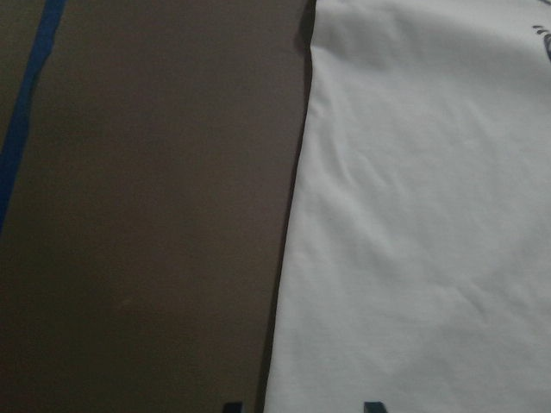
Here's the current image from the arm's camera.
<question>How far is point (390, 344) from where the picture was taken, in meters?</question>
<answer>about 0.203 m</answer>
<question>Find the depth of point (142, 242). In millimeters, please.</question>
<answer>about 198 mm</answer>
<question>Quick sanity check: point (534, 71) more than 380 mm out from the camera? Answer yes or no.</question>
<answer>no</answer>
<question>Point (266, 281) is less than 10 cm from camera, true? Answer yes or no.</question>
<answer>no</answer>
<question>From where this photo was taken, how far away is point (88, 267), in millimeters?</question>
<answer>about 192 mm</answer>
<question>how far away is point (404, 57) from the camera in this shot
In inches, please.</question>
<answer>about 9.6 in</answer>
